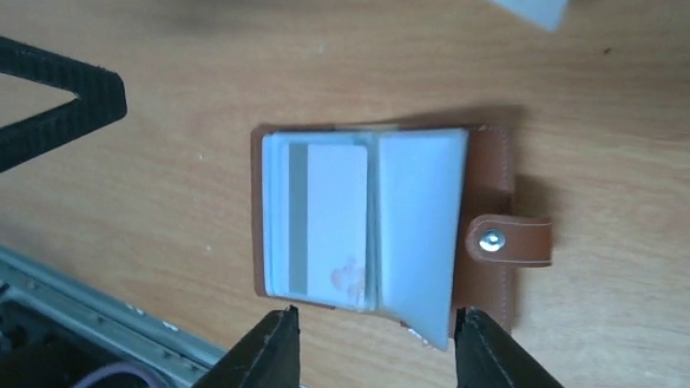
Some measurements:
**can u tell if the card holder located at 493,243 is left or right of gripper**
right

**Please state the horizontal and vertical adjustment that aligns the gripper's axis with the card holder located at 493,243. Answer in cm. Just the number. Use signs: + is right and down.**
(4.7, 3.8)

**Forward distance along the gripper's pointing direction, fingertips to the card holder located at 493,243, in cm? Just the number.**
8.7

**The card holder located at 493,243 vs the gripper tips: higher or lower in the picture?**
higher

